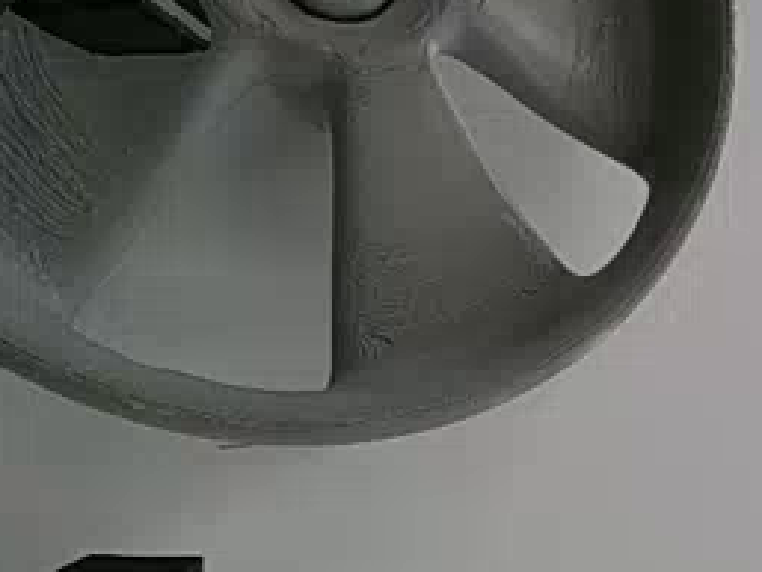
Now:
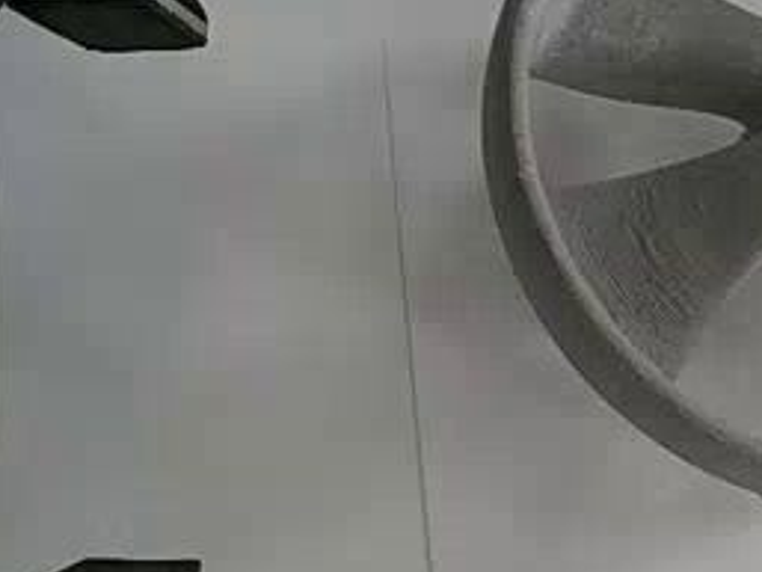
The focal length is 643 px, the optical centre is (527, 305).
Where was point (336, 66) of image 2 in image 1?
out of view
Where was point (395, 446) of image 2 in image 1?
out of view
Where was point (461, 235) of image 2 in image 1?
out of view
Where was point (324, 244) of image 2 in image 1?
out of view
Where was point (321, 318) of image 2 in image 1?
out of view
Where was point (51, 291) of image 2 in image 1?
out of view
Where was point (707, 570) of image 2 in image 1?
[264, 500]
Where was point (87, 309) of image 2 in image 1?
out of view
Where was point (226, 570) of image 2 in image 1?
out of view
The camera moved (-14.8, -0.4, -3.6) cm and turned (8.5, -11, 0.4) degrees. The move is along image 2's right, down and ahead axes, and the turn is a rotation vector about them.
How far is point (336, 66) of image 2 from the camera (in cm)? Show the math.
Match in image 1: out of view, so can't triangulate
Depth by eye ≈ 36.5 cm
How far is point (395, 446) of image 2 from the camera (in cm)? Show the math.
Match in image 1: out of view, so can't triangulate
Depth by eye ≈ 32.4 cm
